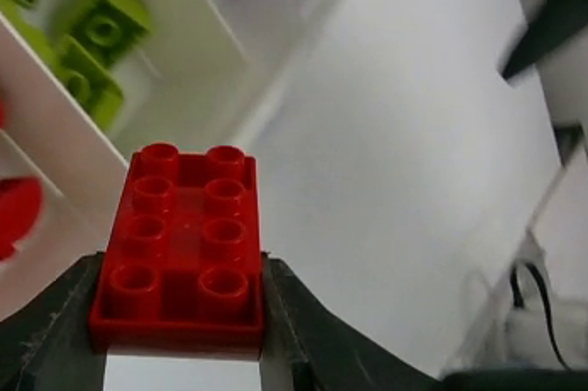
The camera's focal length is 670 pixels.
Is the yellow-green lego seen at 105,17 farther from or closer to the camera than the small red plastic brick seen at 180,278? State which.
farther

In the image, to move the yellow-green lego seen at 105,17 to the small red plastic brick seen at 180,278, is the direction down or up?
down

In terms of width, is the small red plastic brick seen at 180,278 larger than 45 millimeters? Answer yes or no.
no

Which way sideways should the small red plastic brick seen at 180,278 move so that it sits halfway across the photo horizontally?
right

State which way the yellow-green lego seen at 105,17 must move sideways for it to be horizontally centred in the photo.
right

